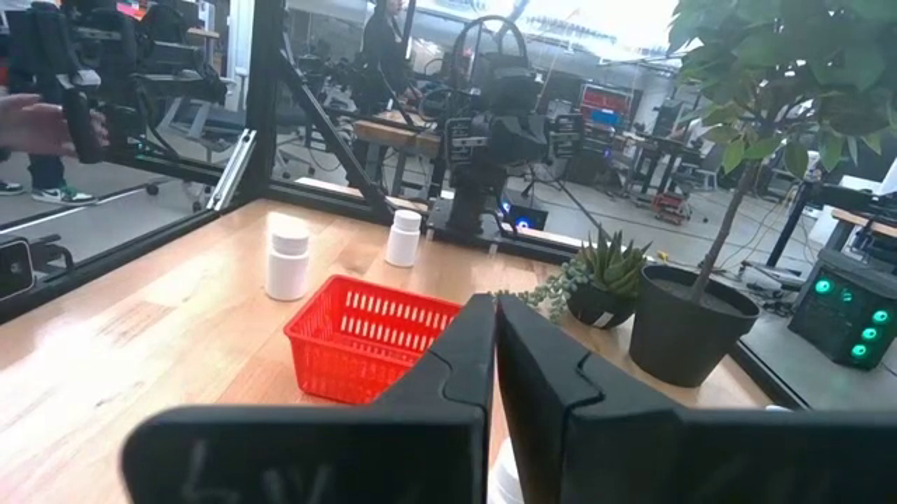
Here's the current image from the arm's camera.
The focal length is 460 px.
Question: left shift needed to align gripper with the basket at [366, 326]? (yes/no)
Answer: Yes

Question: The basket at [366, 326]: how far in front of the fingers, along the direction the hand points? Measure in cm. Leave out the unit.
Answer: 28.0

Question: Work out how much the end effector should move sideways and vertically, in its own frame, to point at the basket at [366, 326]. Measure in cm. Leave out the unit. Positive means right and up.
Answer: [-8.7, -16.1]

